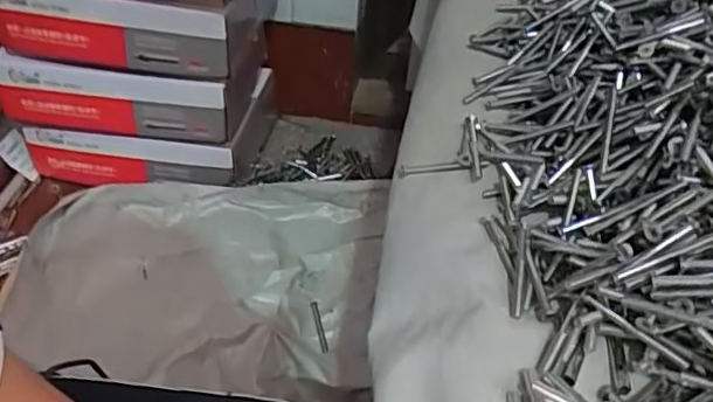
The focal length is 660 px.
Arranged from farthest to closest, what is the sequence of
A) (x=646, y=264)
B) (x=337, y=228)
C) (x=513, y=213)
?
1. (x=337, y=228)
2. (x=513, y=213)
3. (x=646, y=264)

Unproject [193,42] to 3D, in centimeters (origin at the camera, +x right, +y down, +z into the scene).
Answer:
(-23.9, -23.2, 97.5)

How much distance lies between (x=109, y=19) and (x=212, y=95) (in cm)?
18.4

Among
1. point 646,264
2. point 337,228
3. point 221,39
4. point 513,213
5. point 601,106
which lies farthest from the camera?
point 337,228

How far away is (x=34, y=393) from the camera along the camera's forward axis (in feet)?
1.027

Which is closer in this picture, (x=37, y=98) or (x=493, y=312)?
(x=493, y=312)

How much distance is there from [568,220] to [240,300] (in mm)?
536

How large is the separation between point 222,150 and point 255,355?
1.297ft

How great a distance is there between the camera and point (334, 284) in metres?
0.981

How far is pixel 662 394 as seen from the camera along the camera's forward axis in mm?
446

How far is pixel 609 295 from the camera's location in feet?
1.485

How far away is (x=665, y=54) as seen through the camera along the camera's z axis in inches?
24.05

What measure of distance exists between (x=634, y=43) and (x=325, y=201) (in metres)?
0.572

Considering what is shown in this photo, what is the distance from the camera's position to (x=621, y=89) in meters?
0.611

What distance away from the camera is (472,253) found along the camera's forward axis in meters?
0.523

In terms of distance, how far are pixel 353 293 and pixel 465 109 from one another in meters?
0.386

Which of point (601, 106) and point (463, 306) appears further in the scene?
point (601, 106)

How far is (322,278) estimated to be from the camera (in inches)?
38.79

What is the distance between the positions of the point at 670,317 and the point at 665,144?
17.4 cm

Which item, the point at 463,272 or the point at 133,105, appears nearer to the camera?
the point at 463,272

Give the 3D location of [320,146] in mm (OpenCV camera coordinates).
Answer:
(-72, -110, 1341)

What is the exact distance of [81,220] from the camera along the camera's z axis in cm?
103.3

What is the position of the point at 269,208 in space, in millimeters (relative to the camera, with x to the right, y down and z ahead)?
(-139, 12, 1059)
